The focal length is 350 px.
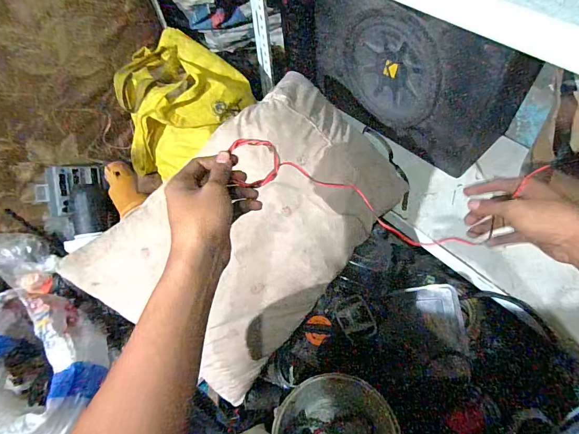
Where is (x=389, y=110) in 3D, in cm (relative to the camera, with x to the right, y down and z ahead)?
(24.2, -25.8, 83.1)

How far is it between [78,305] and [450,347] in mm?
708

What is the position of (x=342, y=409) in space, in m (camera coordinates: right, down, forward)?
(0.101, 0.365, 0.657)

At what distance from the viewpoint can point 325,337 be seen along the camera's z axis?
72.5 centimetres

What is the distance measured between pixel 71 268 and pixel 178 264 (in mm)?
392

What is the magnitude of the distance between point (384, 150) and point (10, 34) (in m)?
0.789

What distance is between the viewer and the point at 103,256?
23.63 inches

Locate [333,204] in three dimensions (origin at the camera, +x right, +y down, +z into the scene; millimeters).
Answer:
(76, -21, 597)

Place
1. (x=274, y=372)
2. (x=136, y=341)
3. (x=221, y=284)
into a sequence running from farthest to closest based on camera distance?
(x=274, y=372), (x=221, y=284), (x=136, y=341)

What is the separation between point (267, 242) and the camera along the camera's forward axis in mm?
597

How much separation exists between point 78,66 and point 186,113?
11.59 inches

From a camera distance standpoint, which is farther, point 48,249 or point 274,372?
point 48,249

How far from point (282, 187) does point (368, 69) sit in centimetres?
41.7

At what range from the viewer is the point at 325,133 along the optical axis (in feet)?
2.144

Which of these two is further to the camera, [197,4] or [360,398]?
[197,4]

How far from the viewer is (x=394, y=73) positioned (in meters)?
0.758

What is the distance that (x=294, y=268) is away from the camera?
60.6 centimetres

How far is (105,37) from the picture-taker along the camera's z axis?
0.749 metres

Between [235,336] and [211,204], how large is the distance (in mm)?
361

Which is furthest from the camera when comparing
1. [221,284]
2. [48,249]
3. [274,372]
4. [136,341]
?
[48,249]

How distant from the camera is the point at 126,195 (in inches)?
28.68

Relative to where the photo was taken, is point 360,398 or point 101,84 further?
point 101,84

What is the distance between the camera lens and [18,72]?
711 millimetres
